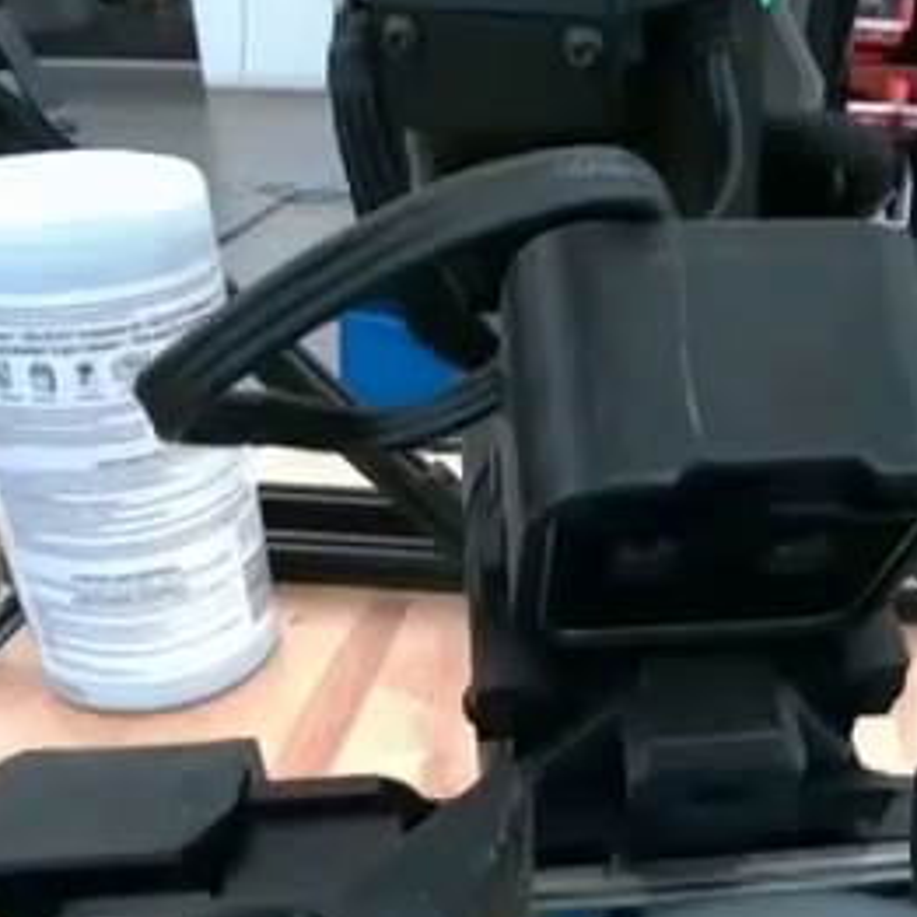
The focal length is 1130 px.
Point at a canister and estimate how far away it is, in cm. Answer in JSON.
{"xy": [96, 425], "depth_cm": 42.0}
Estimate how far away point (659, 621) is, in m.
0.148
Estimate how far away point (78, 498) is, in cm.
43.5
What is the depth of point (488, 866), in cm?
8.3
